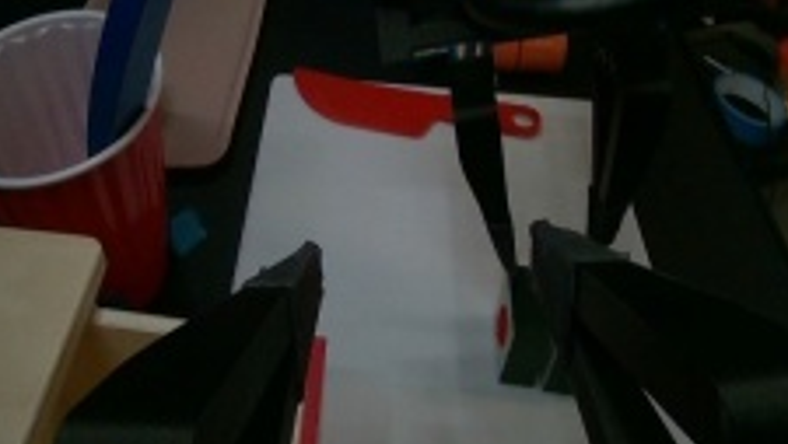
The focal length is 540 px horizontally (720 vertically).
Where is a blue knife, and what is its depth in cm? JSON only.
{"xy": [131, 15], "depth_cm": 20.2}
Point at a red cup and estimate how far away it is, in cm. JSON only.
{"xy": [43, 138], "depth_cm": 29.0}
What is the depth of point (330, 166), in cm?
37.8
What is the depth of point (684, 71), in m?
0.481
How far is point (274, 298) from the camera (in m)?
0.108
